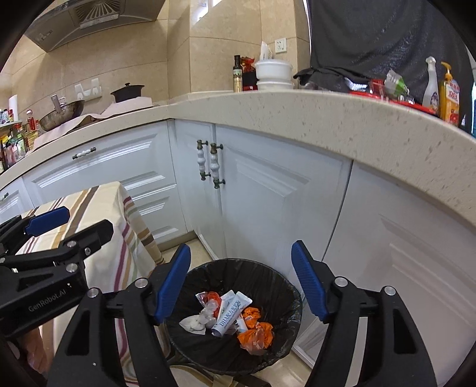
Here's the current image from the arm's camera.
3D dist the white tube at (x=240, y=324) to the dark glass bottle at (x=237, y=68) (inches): 38
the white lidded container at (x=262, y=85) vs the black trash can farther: white lidded container
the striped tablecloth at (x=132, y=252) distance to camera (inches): 12
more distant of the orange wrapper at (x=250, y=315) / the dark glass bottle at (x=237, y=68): dark glass bottle
